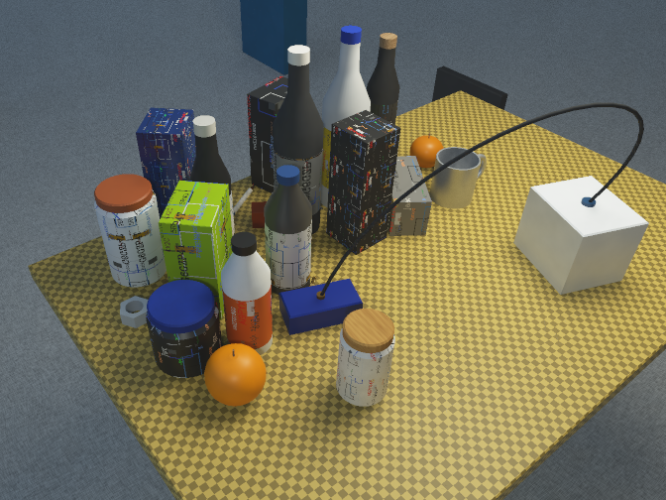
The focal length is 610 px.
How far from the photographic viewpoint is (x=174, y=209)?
76.4 cm

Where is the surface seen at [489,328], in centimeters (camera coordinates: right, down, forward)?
(21.6, 10.9, 86.2)

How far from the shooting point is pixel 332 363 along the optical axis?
80.0 centimetres

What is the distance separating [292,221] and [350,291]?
132 mm

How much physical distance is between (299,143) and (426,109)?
56.2cm

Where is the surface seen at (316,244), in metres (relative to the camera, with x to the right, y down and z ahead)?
(-0.027, -0.009, 0.985)

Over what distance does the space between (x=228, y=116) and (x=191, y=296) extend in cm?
220.1

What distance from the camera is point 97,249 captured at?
95.1 centimetres

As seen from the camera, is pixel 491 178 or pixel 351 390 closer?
pixel 351 390

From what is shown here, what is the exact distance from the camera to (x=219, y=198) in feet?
2.58

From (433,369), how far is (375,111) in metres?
0.53

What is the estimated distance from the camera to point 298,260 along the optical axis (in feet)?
2.79

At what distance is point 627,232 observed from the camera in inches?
34.51

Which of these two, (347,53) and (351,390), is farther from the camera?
(347,53)

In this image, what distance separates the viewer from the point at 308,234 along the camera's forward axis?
838 millimetres

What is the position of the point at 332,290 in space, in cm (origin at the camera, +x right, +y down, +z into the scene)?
(-0.1, 5.6, 85.3)

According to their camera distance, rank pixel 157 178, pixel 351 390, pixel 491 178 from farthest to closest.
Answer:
pixel 491 178, pixel 157 178, pixel 351 390

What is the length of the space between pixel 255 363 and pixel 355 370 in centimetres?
11.8

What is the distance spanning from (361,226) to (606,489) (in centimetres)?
101.0

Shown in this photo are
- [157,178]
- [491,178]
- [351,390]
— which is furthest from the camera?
[491,178]

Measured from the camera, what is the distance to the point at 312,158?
2.976 feet

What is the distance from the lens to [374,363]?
2.274ft
